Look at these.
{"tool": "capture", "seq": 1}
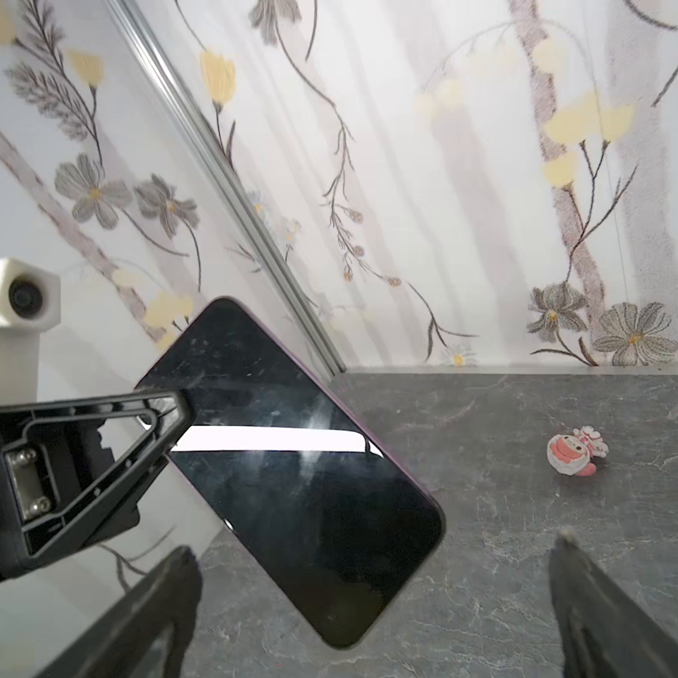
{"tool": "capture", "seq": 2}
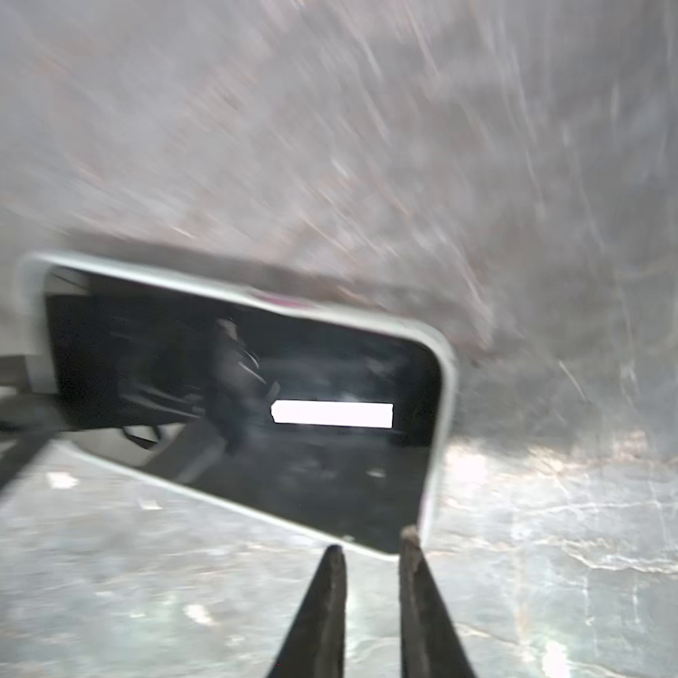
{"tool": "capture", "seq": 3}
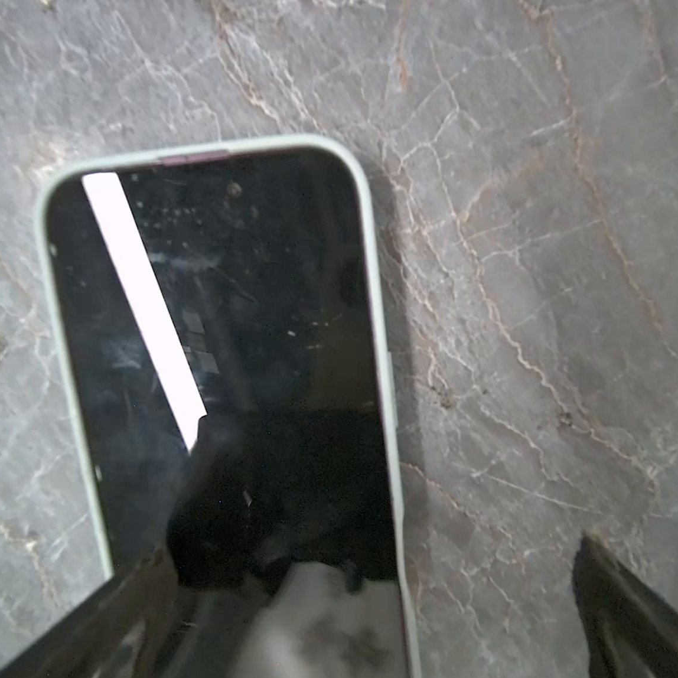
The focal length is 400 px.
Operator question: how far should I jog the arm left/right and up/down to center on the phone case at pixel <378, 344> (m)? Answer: 0.003 m to the right, 0.043 m up.
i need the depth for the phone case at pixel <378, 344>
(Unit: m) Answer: 0.097 m.
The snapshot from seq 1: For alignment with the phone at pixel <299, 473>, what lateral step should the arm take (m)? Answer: 0.030 m to the left.
